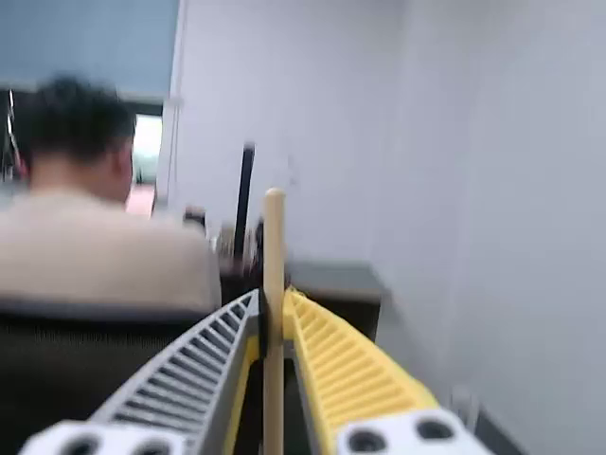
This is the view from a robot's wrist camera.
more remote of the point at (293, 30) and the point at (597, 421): point at (293, 30)
